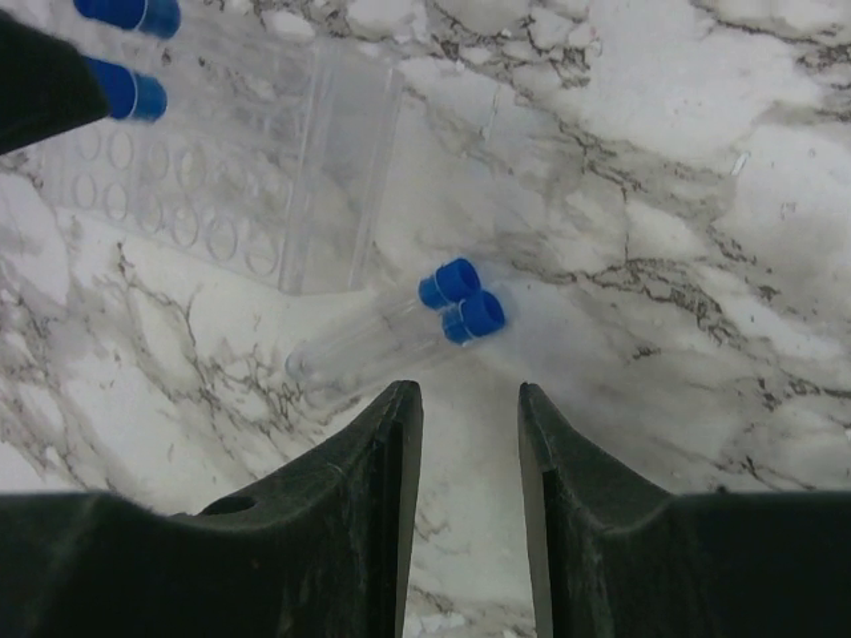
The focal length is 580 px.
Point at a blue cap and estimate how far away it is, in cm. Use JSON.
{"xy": [475, 319], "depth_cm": 17.6}
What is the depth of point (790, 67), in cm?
14.3
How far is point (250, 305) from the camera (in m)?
0.231
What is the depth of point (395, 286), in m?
0.200
